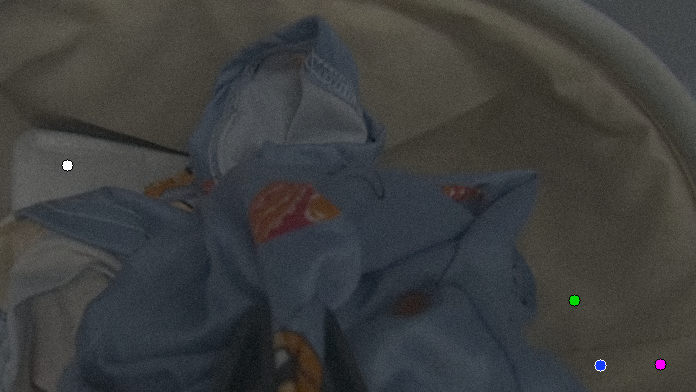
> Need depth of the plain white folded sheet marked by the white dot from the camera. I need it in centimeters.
22.5 centimetres.
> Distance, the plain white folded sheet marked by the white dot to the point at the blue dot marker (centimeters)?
Somewhere around 23.5 centimetres.
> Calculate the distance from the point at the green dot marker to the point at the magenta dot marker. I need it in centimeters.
It comes to 4.2 centimetres.
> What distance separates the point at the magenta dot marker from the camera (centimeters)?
Looks like 22.2 centimetres.
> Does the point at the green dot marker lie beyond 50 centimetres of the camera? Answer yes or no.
No
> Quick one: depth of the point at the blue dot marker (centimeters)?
Roughly 24.1 centimetres.
